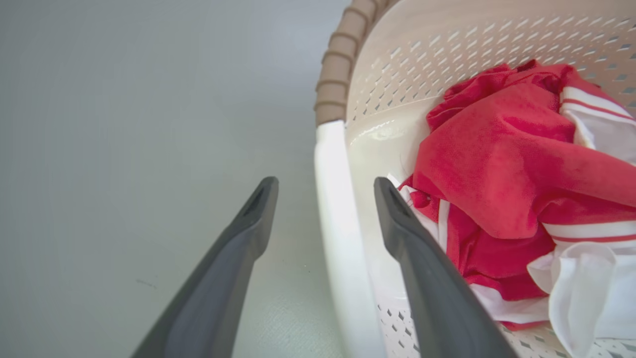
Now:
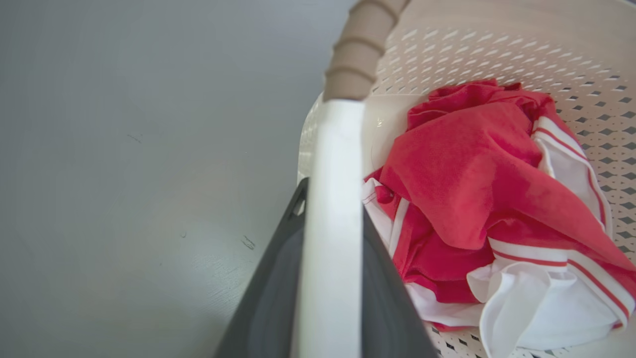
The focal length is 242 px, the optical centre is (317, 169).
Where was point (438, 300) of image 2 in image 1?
[504, 298]
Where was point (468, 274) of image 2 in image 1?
[528, 266]
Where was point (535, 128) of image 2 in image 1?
[562, 100]
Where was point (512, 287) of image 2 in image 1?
[574, 272]
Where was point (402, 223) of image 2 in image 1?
[447, 225]
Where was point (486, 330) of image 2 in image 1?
[560, 322]
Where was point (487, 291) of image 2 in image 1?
[551, 280]
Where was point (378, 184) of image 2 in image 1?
[412, 190]
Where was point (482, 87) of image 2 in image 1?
[493, 75]
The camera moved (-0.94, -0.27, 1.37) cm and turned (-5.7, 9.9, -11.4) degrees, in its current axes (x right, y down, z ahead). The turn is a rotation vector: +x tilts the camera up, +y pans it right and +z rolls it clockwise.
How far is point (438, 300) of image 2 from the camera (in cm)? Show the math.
Match in image 1: (504, 298)
Lens distortion: too large to triangulate
Depth: about 18.1 cm
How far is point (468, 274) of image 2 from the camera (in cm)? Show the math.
Match in image 1: (528, 266)
Lens distortion: too large to triangulate
Depth: about 16.4 cm
